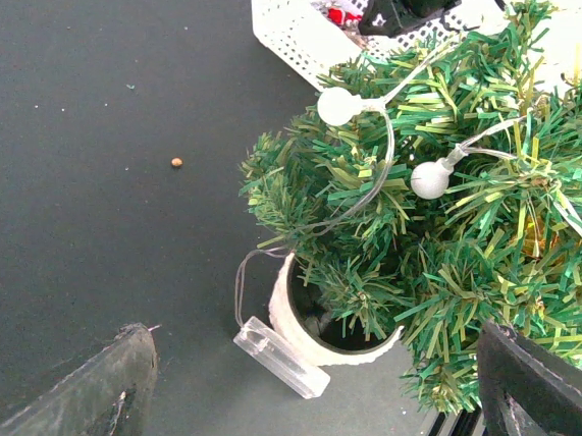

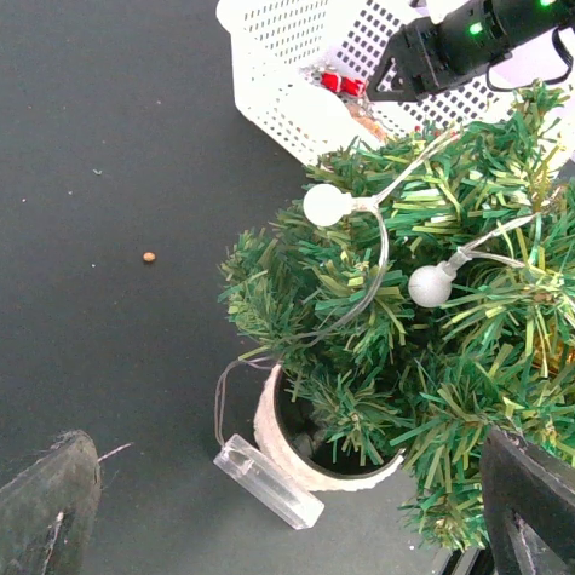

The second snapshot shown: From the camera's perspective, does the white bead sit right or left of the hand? right
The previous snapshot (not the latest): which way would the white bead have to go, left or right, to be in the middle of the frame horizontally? left
